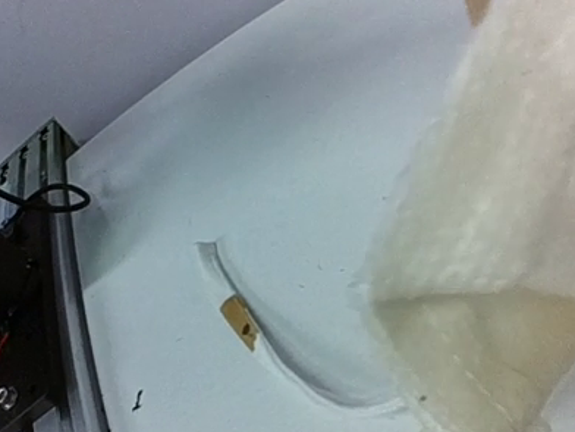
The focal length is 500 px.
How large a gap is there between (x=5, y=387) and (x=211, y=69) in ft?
0.951

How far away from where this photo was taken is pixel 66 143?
443mm

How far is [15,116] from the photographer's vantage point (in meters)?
0.419

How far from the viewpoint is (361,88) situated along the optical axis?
0.985 ft

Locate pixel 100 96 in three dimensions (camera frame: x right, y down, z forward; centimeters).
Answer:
(-17.3, -11.3, 43.9)

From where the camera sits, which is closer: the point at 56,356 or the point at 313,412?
the point at 313,412

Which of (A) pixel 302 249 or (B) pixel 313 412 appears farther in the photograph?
(A) pixel 302 249

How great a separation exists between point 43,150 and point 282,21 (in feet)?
0.791

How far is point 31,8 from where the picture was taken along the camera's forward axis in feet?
1.207

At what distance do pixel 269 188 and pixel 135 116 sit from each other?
202 mm

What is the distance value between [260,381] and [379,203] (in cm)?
9.8

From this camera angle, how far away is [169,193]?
1.053ft

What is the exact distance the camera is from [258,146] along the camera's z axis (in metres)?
0.308

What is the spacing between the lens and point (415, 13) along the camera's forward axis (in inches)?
13.07

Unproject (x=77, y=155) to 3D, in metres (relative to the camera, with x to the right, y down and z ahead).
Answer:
(-0.191, -0.058, 0.433)

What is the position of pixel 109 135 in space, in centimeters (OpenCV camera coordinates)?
(-15.6, -7.2, 42.4)

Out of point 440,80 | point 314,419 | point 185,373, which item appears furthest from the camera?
point 440,80

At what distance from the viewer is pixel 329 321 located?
207 millimetres

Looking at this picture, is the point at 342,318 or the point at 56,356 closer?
the point at 342,318

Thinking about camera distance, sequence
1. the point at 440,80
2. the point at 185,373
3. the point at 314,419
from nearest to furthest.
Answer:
the point at 314,419, the point at 185,373, the point at 440,80

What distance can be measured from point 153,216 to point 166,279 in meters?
0.058

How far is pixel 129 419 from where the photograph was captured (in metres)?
0.220

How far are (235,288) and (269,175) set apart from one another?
0.241 ft
